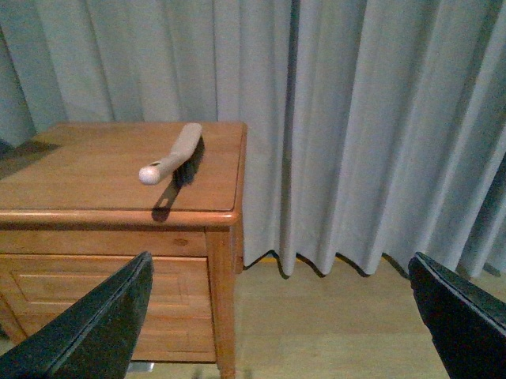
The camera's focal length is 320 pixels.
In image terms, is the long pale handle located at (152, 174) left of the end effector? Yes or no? Yes
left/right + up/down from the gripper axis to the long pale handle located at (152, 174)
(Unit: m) Left 0.124 m; down 0.092 m
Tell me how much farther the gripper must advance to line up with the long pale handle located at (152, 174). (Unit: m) 0.247 m
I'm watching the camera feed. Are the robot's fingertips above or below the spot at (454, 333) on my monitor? Above
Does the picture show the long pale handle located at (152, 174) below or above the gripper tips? Above
